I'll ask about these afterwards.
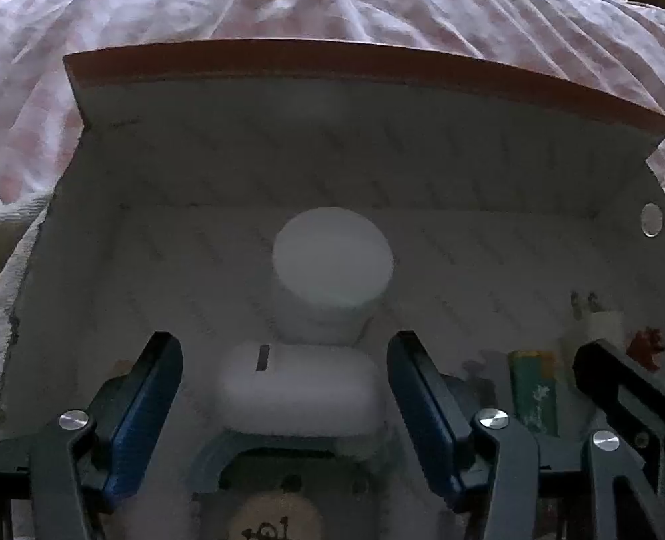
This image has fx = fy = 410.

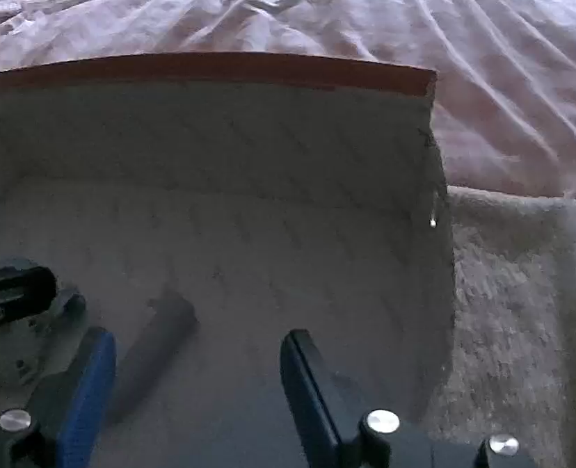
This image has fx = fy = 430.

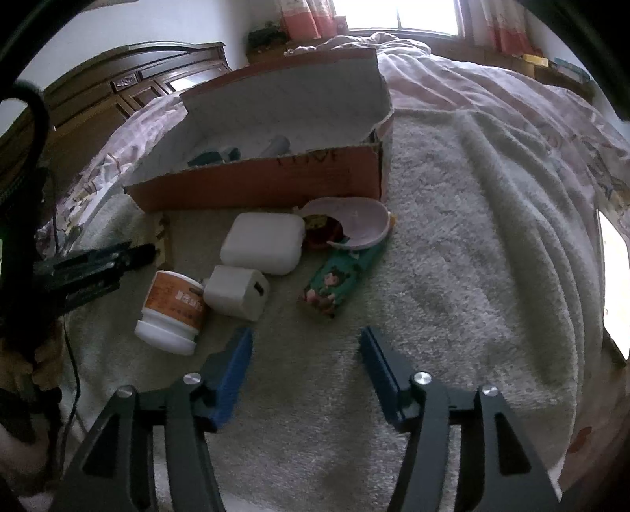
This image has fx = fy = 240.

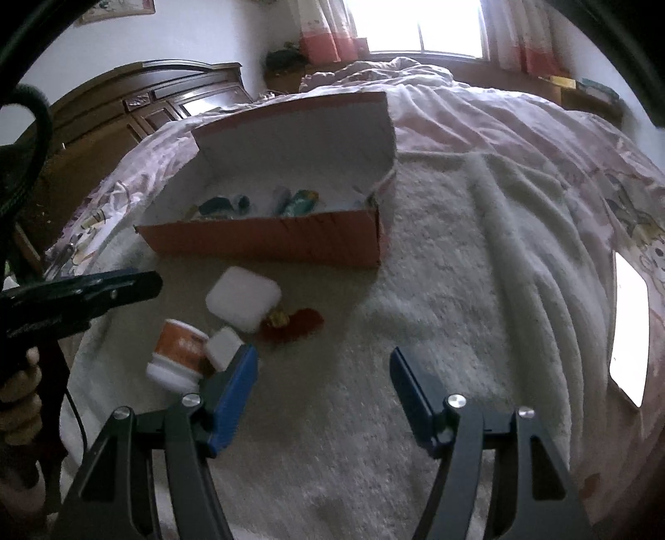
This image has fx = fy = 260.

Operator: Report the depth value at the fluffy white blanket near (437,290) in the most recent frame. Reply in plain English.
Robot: Depth: 165 mm.
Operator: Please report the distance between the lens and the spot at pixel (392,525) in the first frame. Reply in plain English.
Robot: That's 129 mm.
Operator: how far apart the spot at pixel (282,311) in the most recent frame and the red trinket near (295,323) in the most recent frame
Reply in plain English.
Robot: approx 12 mm
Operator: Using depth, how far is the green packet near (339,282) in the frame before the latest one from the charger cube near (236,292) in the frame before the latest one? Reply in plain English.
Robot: Roughly 56 mm.
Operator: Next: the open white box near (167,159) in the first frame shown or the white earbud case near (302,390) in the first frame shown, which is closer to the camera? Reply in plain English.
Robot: The white earbud case, by the look of it.
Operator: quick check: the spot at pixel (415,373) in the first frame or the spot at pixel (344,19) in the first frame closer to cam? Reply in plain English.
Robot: Looks like the spot at pixel (415,373) in the first frame.
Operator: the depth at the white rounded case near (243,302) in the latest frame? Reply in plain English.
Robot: I'd estimate 173 mm.
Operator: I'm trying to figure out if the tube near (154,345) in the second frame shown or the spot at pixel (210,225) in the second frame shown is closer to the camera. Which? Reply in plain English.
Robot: The tube near (154,345) in the second frame shown is closer.
